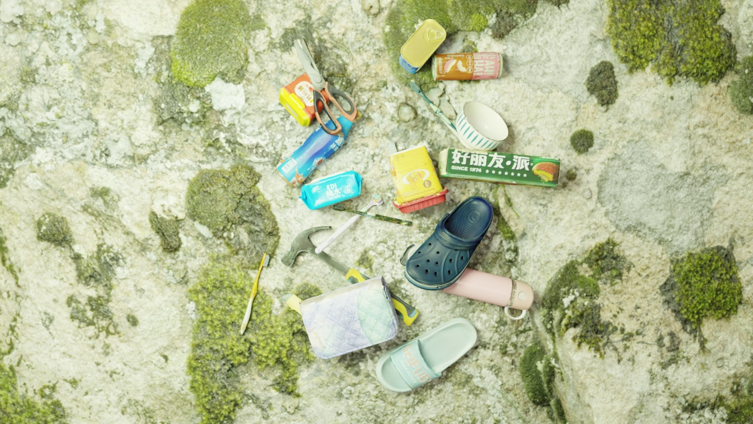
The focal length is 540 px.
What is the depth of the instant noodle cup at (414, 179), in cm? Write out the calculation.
Opposite edges: (405, 149), (423, 207)
Actual span across the line of sight ≈ 13.0 cm
Span in pixels = √((423 − 405)² + (207 − 149)²) = 61 px
Distance = focal length × actual span ÷ span in pixels = 540 × 13.0 ÷ 61 = 115.1 cm
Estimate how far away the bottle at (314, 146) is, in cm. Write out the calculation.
Opposite edges: (284, 180), (348, 119)
Actual span across the line of sight ≈ 19.0 cm
Span in pixels = √((348 − 284)² + (180 − 119)²) = 88 px
Distance = focal length × actual span ÷ span in pixels = 540 × 19.0 ÷ 88 = 116.6 cm
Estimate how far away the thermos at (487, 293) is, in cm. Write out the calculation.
Opposite edges: (459, 277), (531, 306)
Actual span across the line of sight ≈ 17.0 cm
Span in pixels = √((531 − 459)² + (306 − 277)²) = 78 px
Distance = focal length × actual span ÷ span in pixels = 540 × 17.0 ÷ 78 = 117.7 cm
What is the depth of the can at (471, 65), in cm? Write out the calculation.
Opposite edges: (431, 67), (502, 65)
Actual span across the line of sight ≈ 15.5 cm
Span in pixels = √((502 − 431)² + (67 − 65)²) = 71 px
Distance = focal length × actual span ÷ span in pixels = 540 × 15.5 ÷ 71 = 117.9 cm
